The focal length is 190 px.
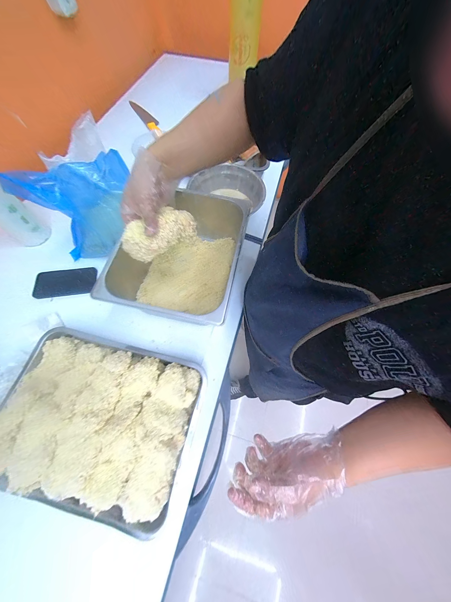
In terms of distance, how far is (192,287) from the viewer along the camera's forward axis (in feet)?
1.67

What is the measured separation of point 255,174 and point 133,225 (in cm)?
47.5

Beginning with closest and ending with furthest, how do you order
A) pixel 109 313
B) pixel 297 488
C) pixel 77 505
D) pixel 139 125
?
1. pixel 297 488
2. pixel 77 505
3. pixel 109 313
4. pixel 139 125

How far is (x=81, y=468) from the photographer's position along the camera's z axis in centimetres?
33.1

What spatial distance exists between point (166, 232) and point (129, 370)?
0.950 ft

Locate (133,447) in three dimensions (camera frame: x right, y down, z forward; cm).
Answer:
(-16.1, 25.7, 33.8)

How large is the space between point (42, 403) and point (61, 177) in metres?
0.45

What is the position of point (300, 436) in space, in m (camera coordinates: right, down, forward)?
(0.127, 0.230, 0.326)

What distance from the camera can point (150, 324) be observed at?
0.50 metres

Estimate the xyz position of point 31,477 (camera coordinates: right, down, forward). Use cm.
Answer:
(-34.0, 30.9, 33.7)

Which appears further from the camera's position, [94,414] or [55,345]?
[55,345]

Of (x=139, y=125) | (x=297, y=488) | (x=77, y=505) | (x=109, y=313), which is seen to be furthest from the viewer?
(x=139, y=125)

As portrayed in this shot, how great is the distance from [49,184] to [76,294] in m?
0.27

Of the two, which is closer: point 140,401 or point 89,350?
point 140,401

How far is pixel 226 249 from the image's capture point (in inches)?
21.44

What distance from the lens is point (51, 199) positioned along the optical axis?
1.322ft

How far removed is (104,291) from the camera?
374 mm

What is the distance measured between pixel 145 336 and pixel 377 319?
468mm

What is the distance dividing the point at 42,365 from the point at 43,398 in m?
0.08

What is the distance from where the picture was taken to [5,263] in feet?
1.81

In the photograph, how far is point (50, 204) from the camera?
407 mm

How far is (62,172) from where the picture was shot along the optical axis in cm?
39.8

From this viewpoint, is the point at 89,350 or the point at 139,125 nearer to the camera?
the point at 89,350
